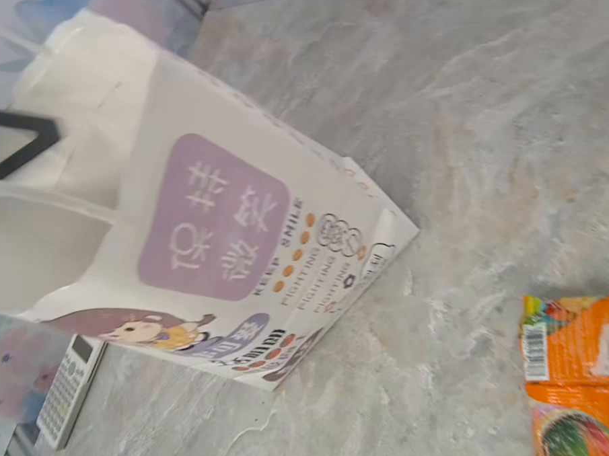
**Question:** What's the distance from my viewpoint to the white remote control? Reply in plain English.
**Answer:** The camera sees the white remote control at a depth of 66.0 cm.

